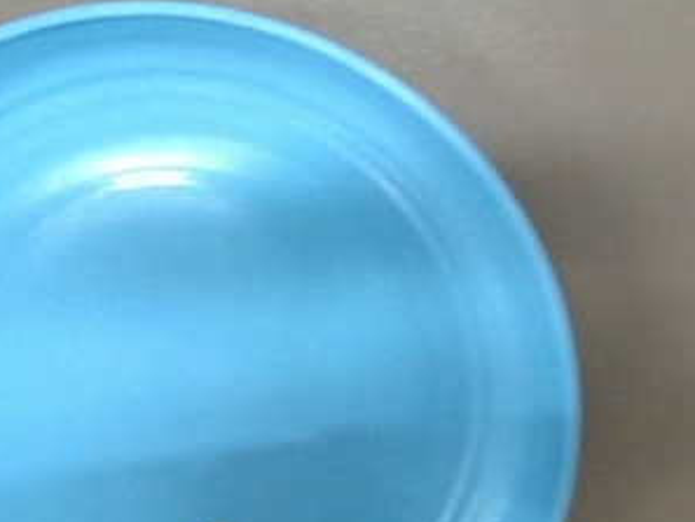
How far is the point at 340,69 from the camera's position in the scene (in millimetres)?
199

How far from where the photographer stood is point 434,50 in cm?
22.0

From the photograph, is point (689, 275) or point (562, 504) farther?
point (689, 275)

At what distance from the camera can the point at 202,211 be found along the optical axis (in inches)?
8.60

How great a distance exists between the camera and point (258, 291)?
0.222 meters

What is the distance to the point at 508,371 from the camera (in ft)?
0.712

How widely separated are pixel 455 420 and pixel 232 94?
0.311ft

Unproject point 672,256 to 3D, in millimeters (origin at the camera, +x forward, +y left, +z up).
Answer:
(231, -81, 1)

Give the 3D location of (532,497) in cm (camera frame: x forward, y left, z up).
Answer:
(21.7, -4.3, -5.6)

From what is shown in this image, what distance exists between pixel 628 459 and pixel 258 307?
0.344 ft

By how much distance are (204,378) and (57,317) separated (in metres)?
0.039

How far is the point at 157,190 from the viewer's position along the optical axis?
0.217 metres

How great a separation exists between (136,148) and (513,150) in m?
0.091

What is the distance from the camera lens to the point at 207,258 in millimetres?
220

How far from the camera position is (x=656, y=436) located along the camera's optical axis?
0.240 m

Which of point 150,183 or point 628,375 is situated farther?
point 628,375

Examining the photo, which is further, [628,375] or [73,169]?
[628,375]

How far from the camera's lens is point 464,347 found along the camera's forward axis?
8.66 inches

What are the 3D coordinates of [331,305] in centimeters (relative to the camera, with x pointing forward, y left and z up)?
(22.2, 0.4, -1.1)

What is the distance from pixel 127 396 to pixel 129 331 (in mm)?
17

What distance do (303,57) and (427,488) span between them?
10.9 cm
